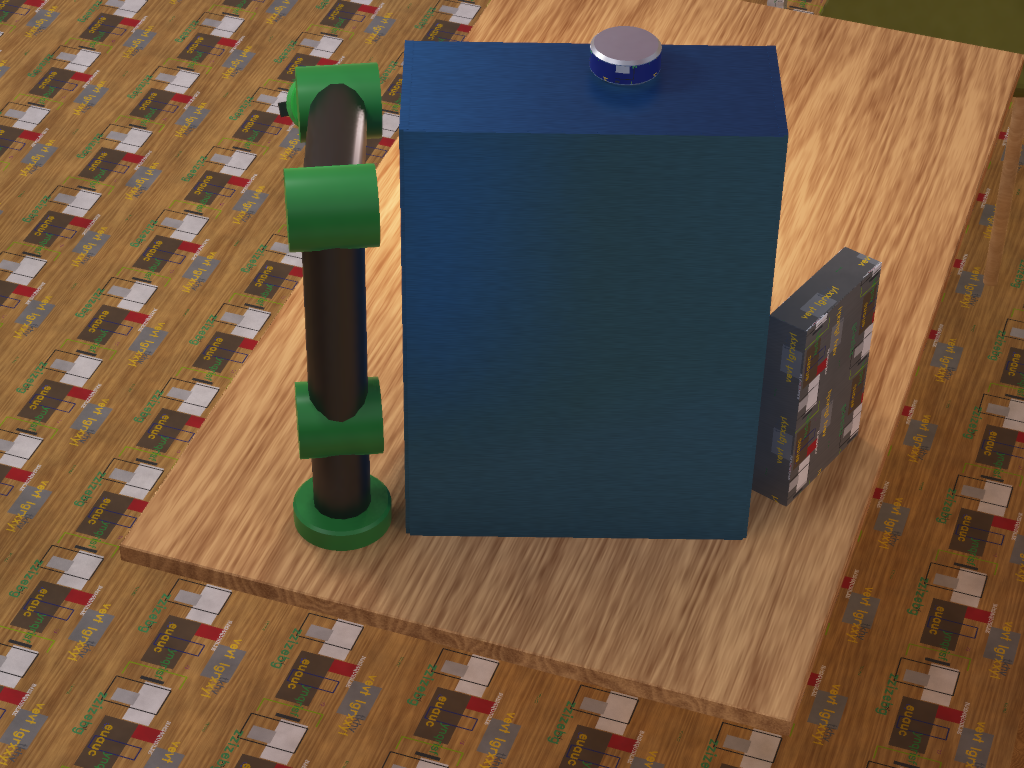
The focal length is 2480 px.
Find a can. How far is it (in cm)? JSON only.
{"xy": [625, 55], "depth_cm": 292.3}
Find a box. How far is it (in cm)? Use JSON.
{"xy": [815, 375], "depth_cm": 321.2}
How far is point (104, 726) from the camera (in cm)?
388.6
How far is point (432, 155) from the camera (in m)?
2.878
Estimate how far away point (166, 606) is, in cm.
408.9
